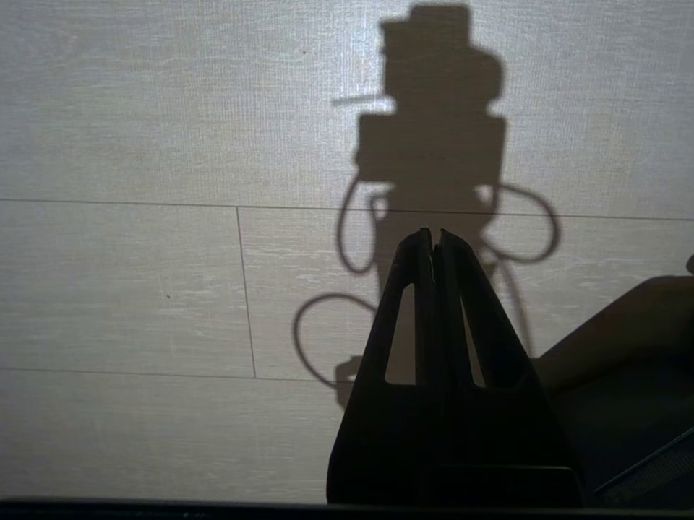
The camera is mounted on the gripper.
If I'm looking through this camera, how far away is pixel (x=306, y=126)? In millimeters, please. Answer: 421 mm
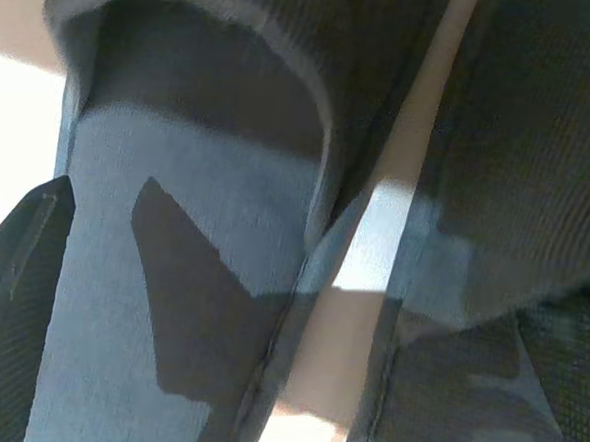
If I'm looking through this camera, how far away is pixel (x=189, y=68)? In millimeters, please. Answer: 149 mm
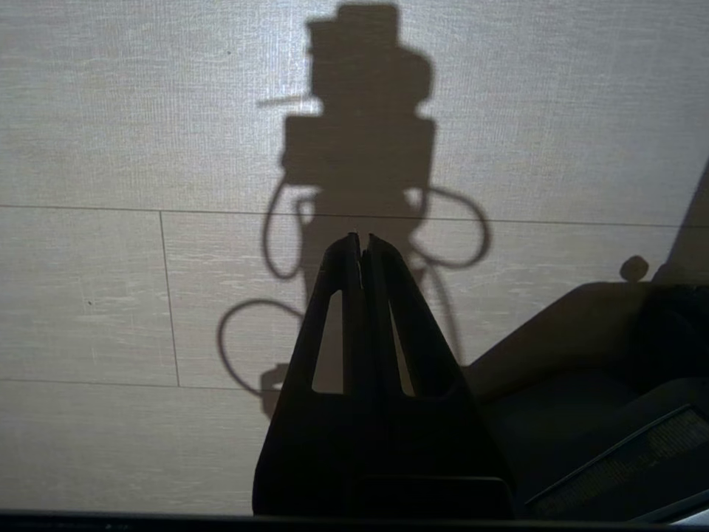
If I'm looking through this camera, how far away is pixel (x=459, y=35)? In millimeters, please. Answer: 392 mm
